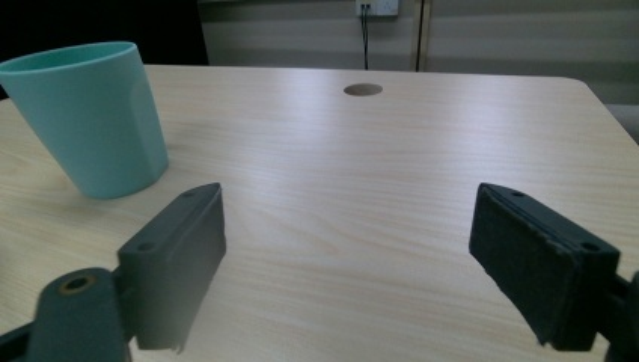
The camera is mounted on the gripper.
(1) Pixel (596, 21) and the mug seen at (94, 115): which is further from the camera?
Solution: pixel (596, 21)
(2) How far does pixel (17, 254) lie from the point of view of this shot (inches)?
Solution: 8.2 inches
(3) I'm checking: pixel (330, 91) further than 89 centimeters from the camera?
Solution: no
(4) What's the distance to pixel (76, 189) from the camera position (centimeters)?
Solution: 26.9 centimeters
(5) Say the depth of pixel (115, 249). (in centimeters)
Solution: 20.4 centimeters
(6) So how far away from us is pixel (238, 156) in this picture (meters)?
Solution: 0.294 meters
